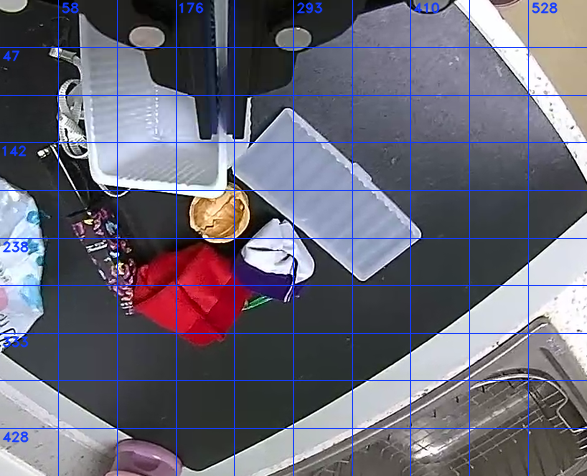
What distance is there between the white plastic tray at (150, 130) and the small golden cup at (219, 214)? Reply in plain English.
My estimate is 4 in.

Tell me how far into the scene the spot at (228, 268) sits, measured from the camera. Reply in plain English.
10 in, roughly.

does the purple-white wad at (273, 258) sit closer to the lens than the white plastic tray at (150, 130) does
no

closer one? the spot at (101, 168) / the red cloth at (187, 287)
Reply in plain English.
The spot at (101, 168), I think.

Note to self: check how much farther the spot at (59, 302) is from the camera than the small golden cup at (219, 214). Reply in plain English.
The spot at (59, 302) sits 2 in further back.

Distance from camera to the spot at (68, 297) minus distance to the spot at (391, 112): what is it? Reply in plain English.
I'd say 3 in.

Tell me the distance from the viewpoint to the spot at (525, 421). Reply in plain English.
21 in from the camera.

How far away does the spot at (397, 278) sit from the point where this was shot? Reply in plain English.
Maybe 11 in.

